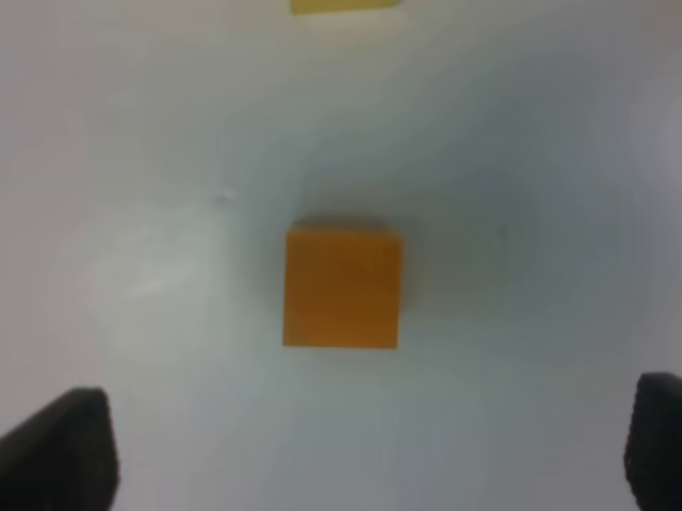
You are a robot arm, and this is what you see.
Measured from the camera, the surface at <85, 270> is 247 mm away.
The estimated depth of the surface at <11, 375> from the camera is 247 mm.
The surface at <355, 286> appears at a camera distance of 216 mm.
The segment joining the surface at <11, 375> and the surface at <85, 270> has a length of 48 mm.
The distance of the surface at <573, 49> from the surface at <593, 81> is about 15 mm.
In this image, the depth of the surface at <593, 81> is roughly 257 mm.
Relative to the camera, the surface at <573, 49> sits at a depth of 256 mm.
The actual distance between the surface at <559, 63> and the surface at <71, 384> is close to 225 mm.
